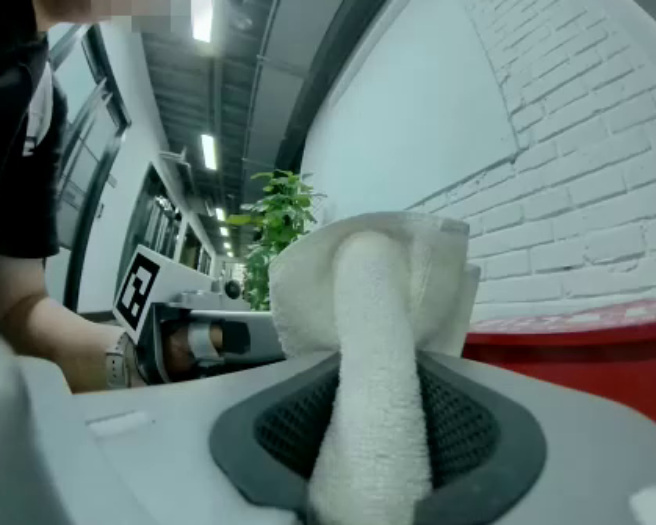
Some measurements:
* **more distant: the spot at (226, 90) or the box seen at (594, 353):** The spot at (226, 90)
* **distant one of the spot at (360, 284), the spot at (489, 76):** The spot at (489, 76)
* **the spot at (196, 317) camera depth:** 15 cm
* **which farther the spot at (371, 237) vs the spot at (495, 159):** The spot at (495, 159)
* **distance camera to the spot at (301, 317):** 12 cm
